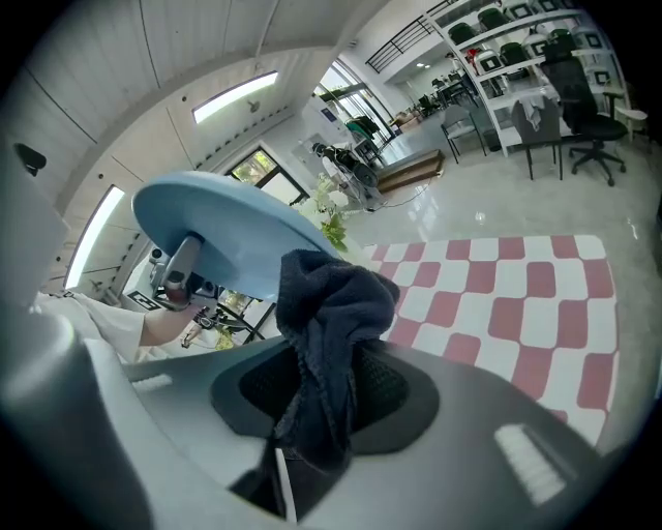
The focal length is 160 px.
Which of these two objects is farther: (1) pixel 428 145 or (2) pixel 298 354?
(1) pixel 428 145

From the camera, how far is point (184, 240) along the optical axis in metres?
0.149

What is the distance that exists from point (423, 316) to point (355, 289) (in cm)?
32.6

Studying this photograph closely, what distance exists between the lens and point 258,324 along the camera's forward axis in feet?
9.336

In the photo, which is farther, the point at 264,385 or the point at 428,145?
the point at 428,145

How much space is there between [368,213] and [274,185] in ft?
7.107

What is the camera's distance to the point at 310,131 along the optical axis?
3.174m

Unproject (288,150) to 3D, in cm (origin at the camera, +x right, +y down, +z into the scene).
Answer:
(-86.3, -243.1, 301.9)

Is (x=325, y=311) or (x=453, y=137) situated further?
(x=453, y=137)

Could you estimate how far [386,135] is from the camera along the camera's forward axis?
407.0 cm

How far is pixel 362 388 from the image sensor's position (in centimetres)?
8.3

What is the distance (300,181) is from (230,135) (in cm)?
178.2

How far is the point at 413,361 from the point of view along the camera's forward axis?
0.211 feet

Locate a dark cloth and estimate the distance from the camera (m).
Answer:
(337, 300), 0.094 m

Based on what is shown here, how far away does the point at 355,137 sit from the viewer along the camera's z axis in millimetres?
3581

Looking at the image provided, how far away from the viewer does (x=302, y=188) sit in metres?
3.536

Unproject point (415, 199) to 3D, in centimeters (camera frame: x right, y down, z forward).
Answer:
(132.3, -91.0, 208.1)

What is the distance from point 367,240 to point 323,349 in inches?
96.04
